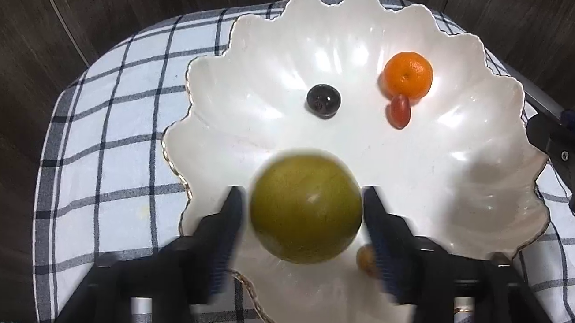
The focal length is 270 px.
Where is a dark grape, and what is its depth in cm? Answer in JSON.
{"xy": [323, 100], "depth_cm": 22.2}
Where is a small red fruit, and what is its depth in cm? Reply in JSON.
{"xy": [399, 111], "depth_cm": 22.1}
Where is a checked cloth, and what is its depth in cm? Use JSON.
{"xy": [107, 154], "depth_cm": 20.9}
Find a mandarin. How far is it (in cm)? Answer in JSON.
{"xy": [408, 76], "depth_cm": 22.1}
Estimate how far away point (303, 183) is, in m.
0.089
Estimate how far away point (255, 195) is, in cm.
9.3
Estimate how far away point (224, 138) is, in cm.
19.8
